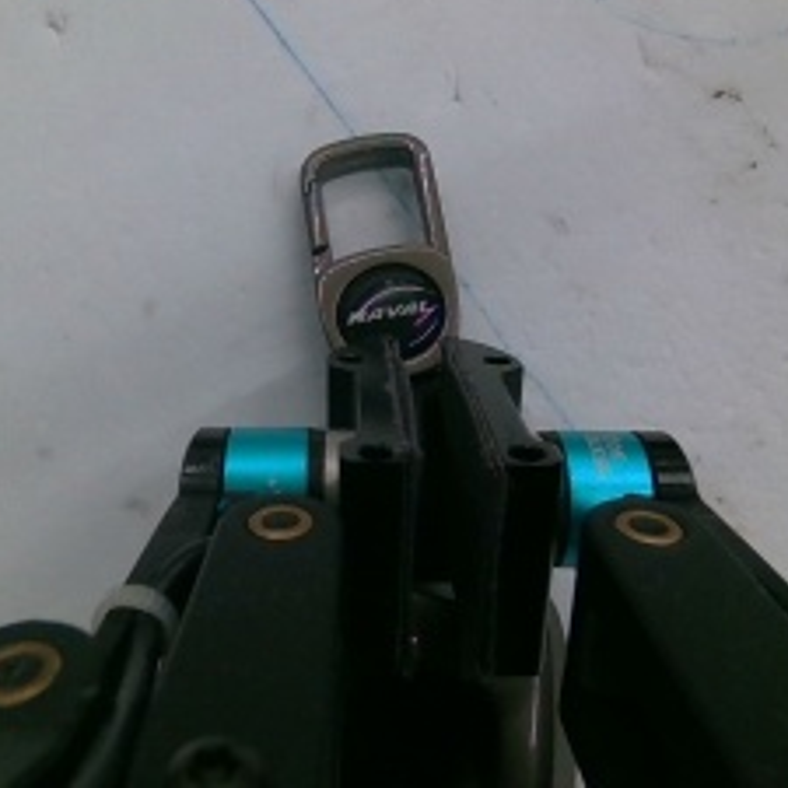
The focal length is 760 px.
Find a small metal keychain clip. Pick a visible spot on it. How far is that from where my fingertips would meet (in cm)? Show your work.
Where the fingertips would meet: pixel (408, 418), depth ≈ 11.4 cm
Small metal keychain clip: pixel (386, 288), depth ≈ 9.6 cm
Forward = object depth - fingertip depth = 9.6 - 11.4 = -1.8 cm
Right of the fingertips ≈ -0.4 cm
Down from the fingertips ≈ -1.7 cm
Straight-line distance = sqrt(forward^2 + right^2 + down^2) = sqrt((-1.8)^2 + (-0.4)^2 + (-1.7)^2) = 2.5 cm
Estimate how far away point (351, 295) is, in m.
0.096
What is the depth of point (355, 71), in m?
0.134
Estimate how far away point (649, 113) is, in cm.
13.2
